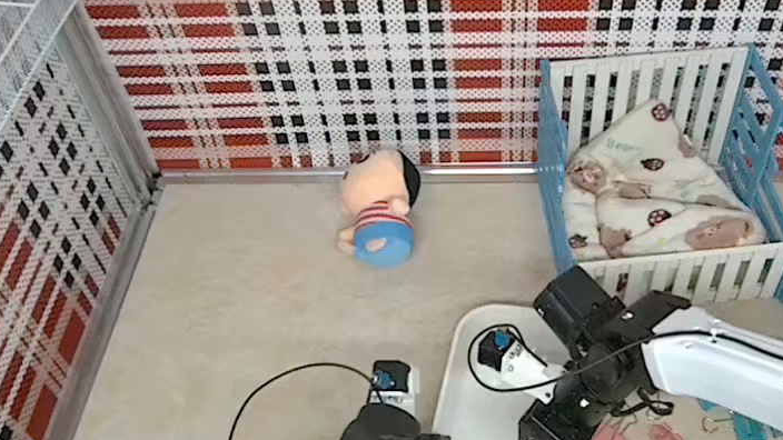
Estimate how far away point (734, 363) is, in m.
0.603
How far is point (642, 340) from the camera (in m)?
0.668
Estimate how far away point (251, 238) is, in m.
1.144
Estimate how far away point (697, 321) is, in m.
0.661
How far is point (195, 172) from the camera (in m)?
1.283
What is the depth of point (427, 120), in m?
1.240
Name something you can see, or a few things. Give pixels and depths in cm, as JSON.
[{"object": "patterned baby blanket", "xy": [638, 188], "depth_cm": 119.2}]
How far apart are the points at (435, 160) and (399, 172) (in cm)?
18.0
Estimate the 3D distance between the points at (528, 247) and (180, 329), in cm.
48.0
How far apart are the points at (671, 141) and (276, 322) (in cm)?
60.1
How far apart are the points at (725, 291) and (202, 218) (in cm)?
74.3
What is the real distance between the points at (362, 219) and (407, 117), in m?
0.214
